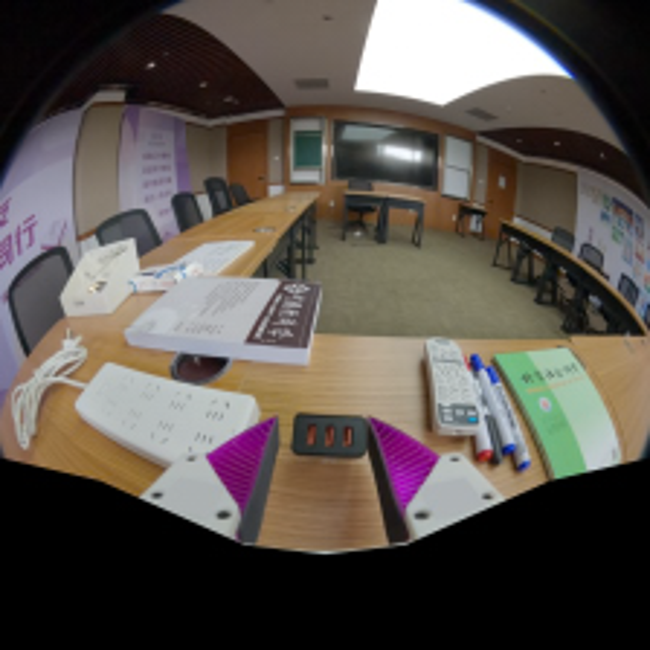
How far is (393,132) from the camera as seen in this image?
396.1 cm

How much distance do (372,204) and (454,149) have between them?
3108 millimetres

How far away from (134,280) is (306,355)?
0.46 m

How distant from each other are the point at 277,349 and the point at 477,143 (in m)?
6.62

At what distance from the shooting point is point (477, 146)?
3922mm

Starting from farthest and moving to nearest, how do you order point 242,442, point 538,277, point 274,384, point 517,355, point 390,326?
point 538,277 → point 390,326 → point 517,355 → point 274,384 → point 242,442

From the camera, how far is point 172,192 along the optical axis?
324.2cm

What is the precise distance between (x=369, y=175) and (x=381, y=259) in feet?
9.18

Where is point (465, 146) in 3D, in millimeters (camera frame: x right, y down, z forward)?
(3166, -4004, 3942)

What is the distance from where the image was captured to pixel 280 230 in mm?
902

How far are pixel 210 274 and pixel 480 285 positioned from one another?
283.7cm

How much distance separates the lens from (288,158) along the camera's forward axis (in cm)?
442.6

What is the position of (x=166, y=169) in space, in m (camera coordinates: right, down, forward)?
(-2.570, -2.498, 2.894)

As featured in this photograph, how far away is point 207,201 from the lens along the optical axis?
4317 millimetres

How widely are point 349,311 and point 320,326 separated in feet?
0.97

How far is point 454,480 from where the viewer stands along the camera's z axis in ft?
0.25

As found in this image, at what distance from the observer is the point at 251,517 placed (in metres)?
0.07

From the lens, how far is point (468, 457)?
18.1cm

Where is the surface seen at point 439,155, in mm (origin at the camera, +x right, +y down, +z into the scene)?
(2459, -3633, 4135)

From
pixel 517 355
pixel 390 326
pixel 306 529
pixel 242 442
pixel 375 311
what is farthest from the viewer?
pixel 375 311

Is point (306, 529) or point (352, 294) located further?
point (352, 294)

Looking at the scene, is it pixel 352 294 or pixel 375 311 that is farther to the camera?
pixel 352 294

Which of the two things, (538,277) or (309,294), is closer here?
(309,294)
